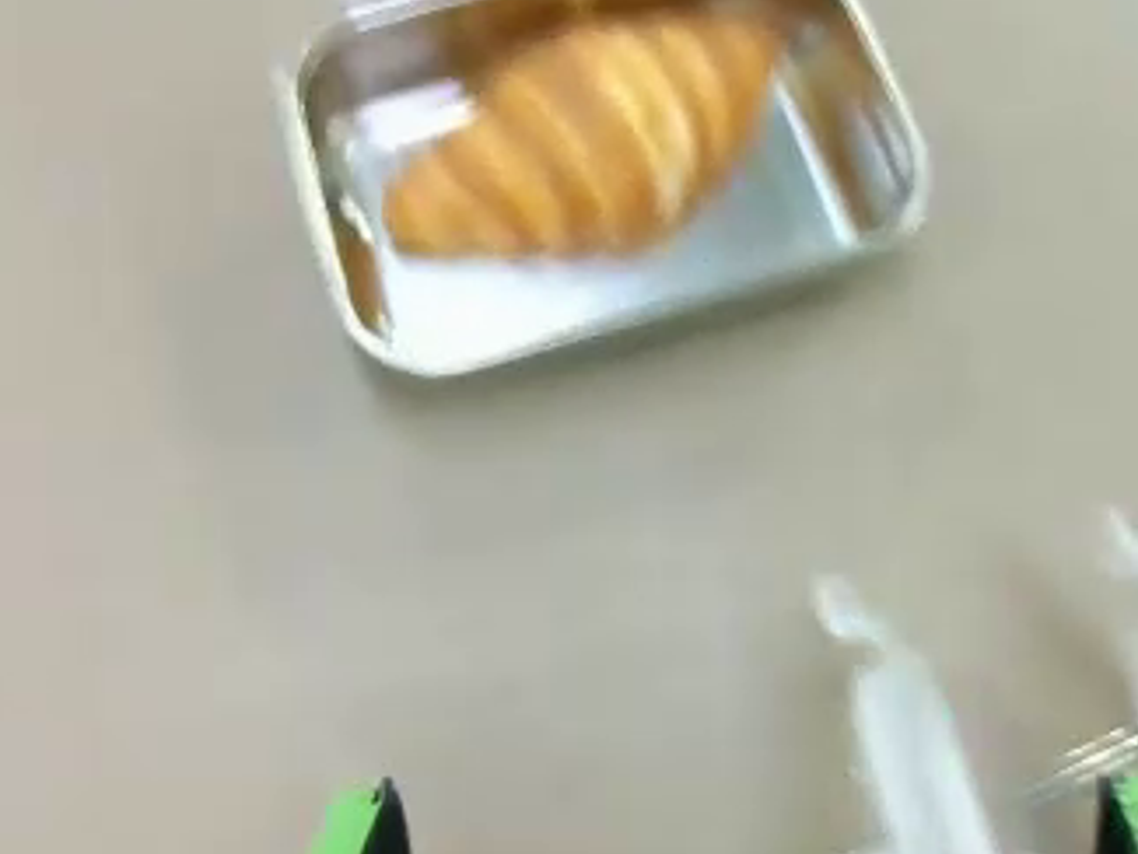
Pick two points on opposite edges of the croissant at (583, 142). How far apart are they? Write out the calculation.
Real size ≈ 7.8 cm
Edge pixels: (583, 22), (583, 257)
Size in pixels = 257 − 22 = 235 px
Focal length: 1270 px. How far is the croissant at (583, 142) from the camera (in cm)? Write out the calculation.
Distance from the camera = focal length × real size / size in pixels = 1270 × 7.8 / 235 = 42.2 cm
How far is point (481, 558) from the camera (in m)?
0.39
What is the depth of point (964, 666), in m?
0.40
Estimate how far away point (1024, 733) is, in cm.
39.3
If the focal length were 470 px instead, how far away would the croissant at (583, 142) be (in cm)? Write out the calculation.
Distance from the camera = focal length × real size / size in pixels = 470 × 7.8 / 235 = 15.6 cm
